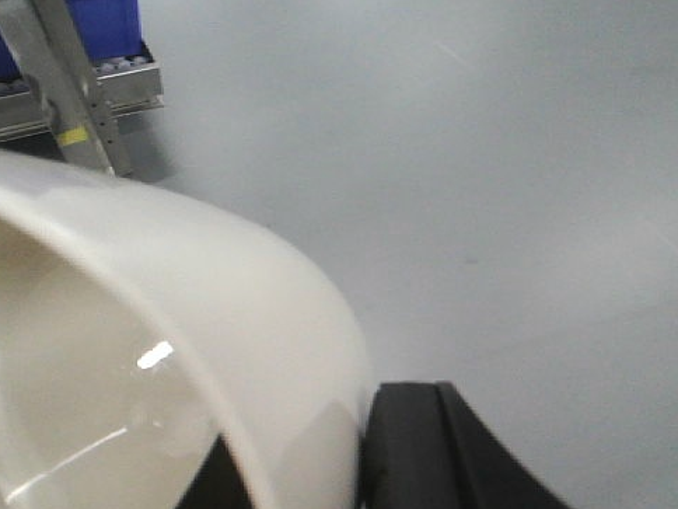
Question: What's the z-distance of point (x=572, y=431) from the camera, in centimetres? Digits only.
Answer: 129.7

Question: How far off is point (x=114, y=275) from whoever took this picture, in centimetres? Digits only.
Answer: 9.7

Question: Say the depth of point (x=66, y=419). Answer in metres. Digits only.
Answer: 0.180

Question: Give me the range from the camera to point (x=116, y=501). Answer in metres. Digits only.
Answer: 0.180

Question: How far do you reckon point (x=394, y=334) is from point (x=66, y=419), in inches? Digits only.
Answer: 54.5

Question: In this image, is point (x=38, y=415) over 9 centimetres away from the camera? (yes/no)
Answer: yes

